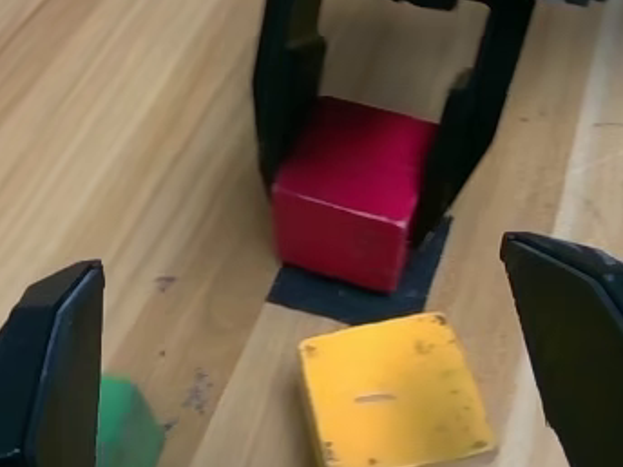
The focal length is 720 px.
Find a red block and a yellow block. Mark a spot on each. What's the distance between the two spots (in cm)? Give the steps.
Red block: at (352, 174), depth: about 21.3 cm
Yellow block: at (404, 438), depth: about 16.5 cm
Difference across the image: about 6.6 cm
Depth difference = 21.3 - 16.5 = 4.8 cm
Distance = sqrt(difference across the image^2 + depth difference^2) = sqrt(6.6^2 + 4.8^2) = 8.2 cm
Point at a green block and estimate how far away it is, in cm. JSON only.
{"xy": [131, 438], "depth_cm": 18.5}
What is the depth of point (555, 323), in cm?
10.4
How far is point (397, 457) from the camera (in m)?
0.163
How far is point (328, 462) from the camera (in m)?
0.165
